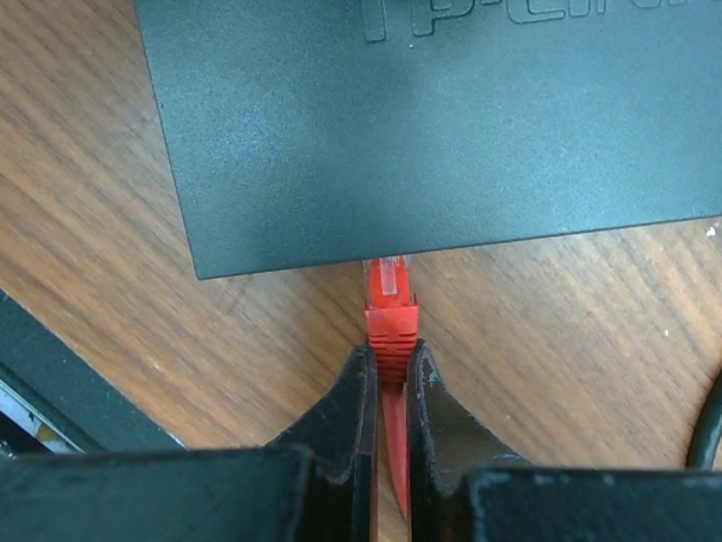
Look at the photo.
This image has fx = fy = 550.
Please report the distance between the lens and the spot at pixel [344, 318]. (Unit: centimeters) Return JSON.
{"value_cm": 15.2}
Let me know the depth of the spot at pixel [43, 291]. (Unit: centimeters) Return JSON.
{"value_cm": 15.4}
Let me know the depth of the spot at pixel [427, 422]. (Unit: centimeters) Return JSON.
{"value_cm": 9.2}
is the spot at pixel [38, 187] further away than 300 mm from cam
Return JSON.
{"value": false}
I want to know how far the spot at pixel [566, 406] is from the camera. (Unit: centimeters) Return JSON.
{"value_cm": 15.6}
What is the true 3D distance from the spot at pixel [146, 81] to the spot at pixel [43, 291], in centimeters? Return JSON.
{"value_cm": 6.4}
